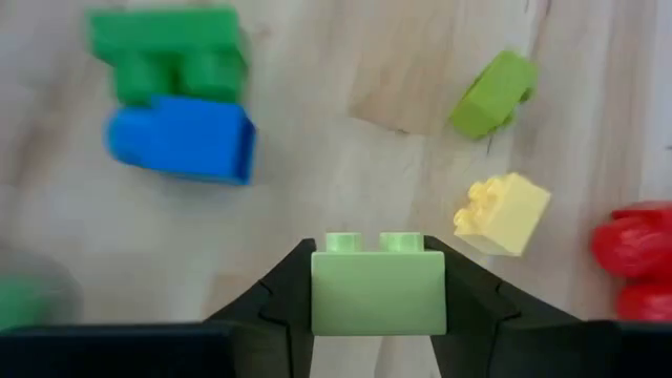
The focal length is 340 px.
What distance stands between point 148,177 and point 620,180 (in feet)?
0.815

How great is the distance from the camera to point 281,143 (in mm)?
175

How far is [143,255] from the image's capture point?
16.3cm

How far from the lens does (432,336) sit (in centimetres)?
8.7

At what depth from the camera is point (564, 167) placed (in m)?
0.182

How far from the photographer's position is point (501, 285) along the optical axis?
0.239 feet

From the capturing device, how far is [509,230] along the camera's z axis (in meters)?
0.144

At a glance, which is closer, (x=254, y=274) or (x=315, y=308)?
(x=315, y=308)

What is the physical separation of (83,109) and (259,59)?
0.092 m

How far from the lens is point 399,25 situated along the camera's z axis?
187 mm

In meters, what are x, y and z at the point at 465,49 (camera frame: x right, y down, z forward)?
(0.070, -0.079, 0.187)

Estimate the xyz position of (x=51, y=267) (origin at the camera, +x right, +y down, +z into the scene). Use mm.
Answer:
(-137, 36, 160)

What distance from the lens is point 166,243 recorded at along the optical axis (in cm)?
16.5

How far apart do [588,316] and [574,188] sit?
0.218 ft

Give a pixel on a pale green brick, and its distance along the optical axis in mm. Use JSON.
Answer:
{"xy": [378, 284], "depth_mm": 80}

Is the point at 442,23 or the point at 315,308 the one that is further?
the point at 442,23

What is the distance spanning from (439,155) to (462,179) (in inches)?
0.67

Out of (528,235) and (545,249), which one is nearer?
(528,235)
